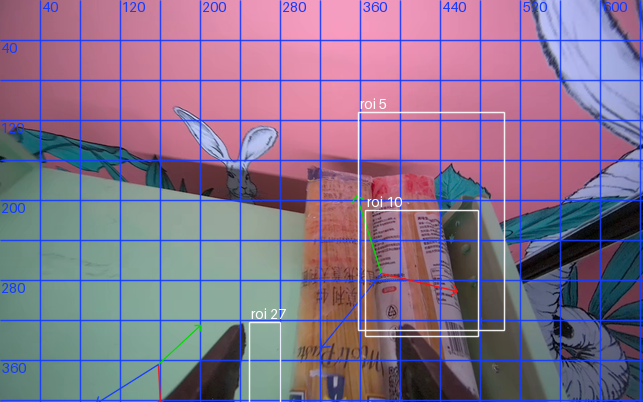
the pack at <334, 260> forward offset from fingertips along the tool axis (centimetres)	10
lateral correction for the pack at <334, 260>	right
